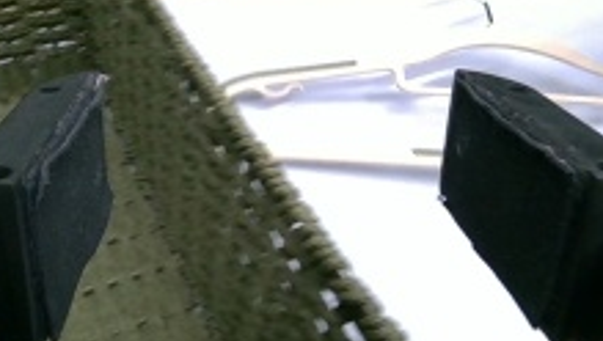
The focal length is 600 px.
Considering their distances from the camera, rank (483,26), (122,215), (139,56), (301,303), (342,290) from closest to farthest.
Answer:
(342,290), (301,303), (139,56), (122,215), (483,26)

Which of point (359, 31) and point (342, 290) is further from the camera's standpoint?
point (359, 31)

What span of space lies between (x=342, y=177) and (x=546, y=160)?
270mm

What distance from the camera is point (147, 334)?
261 mm

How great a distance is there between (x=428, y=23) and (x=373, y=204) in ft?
0.712

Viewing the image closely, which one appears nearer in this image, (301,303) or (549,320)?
(549,320)

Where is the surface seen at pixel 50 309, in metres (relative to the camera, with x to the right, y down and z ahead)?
(-0.033, 0.018, 0.078)

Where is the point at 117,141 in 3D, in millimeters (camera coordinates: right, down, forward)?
(-108, -17, 340)

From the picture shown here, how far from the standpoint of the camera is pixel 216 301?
0.831 feet

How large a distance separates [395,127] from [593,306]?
1.024 ft

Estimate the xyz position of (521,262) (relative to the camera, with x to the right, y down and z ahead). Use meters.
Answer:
(0.032, 0.013, 0.092)

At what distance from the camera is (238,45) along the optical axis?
17.07 inches

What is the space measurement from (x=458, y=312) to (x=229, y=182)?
0.152 meters

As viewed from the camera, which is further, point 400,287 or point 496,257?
point 400,287

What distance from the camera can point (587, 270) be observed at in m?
0.083

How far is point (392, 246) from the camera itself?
325 mm

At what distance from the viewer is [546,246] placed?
86 mm

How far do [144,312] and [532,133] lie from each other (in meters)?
0.218

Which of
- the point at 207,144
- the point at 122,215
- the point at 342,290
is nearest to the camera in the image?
the point at 342,290

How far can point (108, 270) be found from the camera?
279 mm

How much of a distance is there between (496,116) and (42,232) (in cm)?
6.9

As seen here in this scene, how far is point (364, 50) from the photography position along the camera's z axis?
45.4 centimetres

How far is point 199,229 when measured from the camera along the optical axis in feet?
0.820
